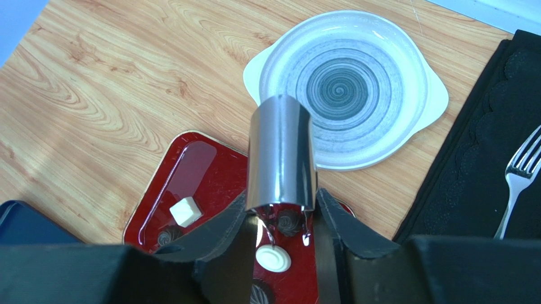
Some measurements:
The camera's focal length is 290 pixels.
Straight-line distance, gripper fingertips to the fork?
Close to 27.6 centimetres.
What's the depth to the red tray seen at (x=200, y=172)?
Looks like 35.3 centimetres.
how far do the fingers have to go forward to get to the white cube
8.5 centimetres.
On which side, left or right, of the fingers is the red tray?
Left, judging by the image.
The gripper needs to line up with the white cube; what side-to-side move does that take?
11.3 centimetres left or so.
